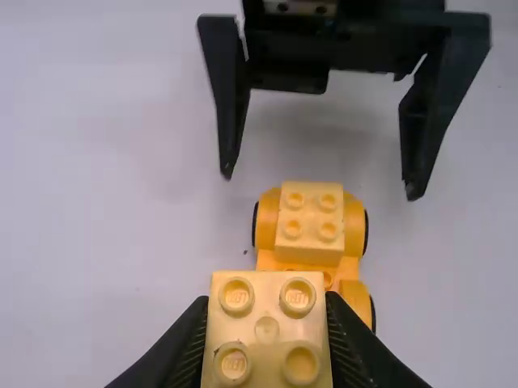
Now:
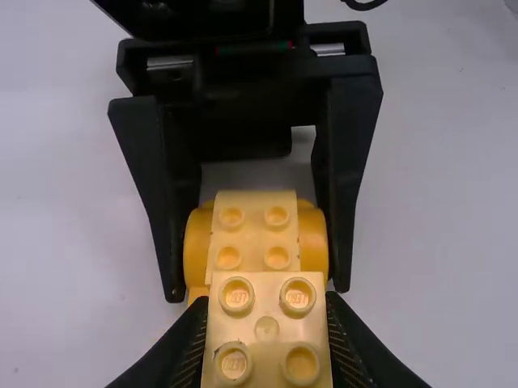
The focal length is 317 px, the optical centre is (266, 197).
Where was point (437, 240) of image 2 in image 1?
[457, 228]
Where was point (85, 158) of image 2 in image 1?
[175, 142]
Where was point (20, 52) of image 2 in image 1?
[120, 52]
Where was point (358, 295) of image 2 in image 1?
[387, 263]
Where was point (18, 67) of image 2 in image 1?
[119, 65]
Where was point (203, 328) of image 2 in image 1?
on the gripper
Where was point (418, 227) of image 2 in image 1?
[442, 217]
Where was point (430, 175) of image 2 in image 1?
[457, 176]
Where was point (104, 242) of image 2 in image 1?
[192, 206]
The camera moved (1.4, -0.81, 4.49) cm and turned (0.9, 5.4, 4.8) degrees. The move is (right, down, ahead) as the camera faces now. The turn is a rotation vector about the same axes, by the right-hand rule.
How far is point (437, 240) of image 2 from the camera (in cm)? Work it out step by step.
Match in image 1: (457, 228)
Lens distortion: small
Corrected for the turn = (457, 228) rotated by (-0.9, -5.4, -4.8) degrees = (421, 217)
Parallax in y = 217 − 240 = -23 px
Pixels from centre = 217 − 197 = 20 px
Depth = (focal length × move down − pixels from centre × move ahead) ÷ parallax = (317 × (-0.81) − 20 × 4.49) ÷ (-23) = (-256.77 − 89.8) ÷ (-23) = -346.57 ÷ (-23) = 15.1 cm
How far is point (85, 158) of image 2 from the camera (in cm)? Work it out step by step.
Match in image 1: (175, 142)
Lens distortion: small
Corrected for the turn = (175, 142) rotated by (-0.9, -5.4, -4.8) degrees = (138, 155)
Parallax in x = 138 − 85 = 53 px
Pixels from centre = 138 − 266 = -128 px
Depth = (focal length × move right − pixels from centre × move ahead) ÷ parallax = (317 × 1.4 − (-128) × 4.49) ÷ 53 = (443.8 − (-574.72)) ÷ 53 = 1018.52 ÷ 53 = 19.2 cm
